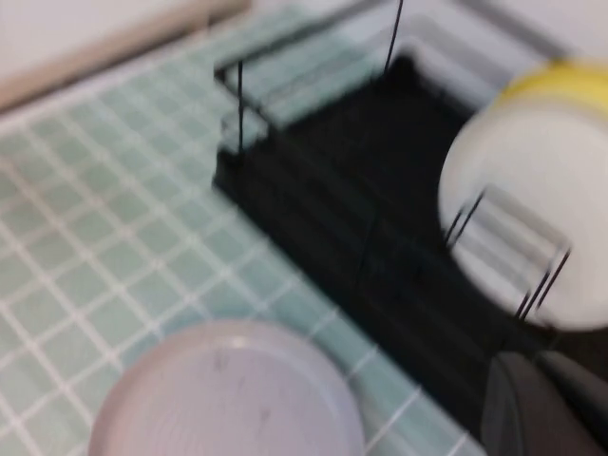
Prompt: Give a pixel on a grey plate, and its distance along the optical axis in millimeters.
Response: (223, 393), 454mm

